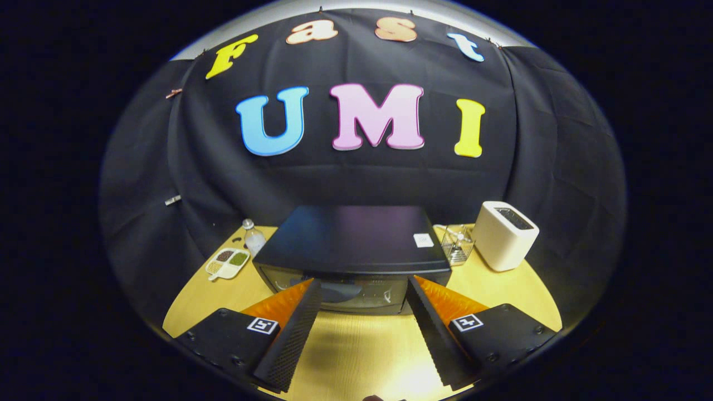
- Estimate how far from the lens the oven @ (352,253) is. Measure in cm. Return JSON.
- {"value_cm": 27.0}
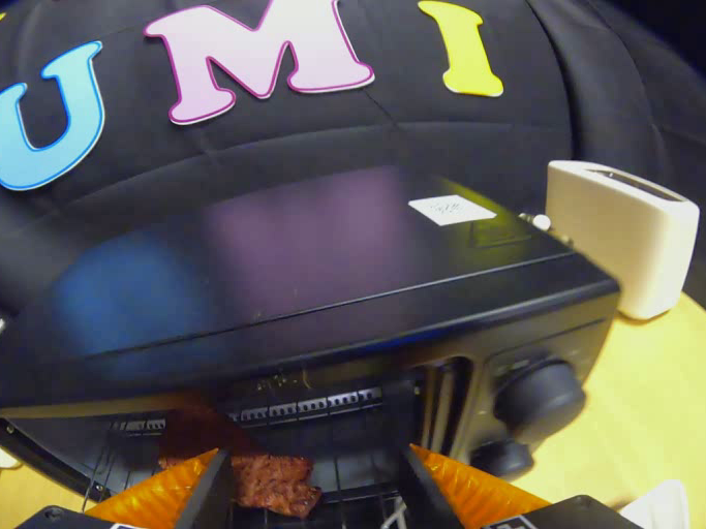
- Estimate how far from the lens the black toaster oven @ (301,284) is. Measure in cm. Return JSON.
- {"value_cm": 10.9}
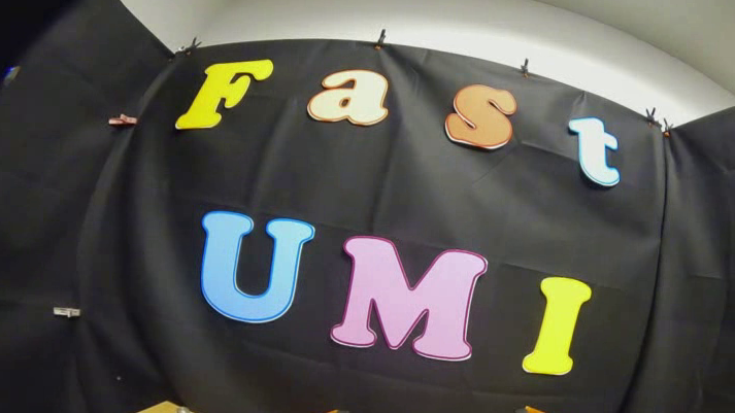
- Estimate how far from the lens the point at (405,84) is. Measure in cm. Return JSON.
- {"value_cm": 97.9}
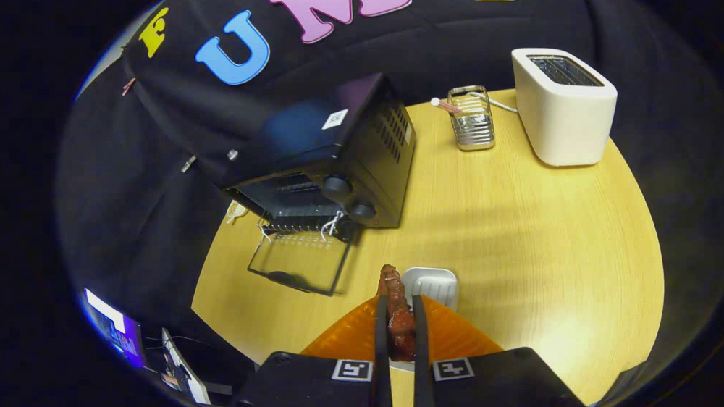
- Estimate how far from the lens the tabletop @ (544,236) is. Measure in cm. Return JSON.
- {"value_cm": 23.6}
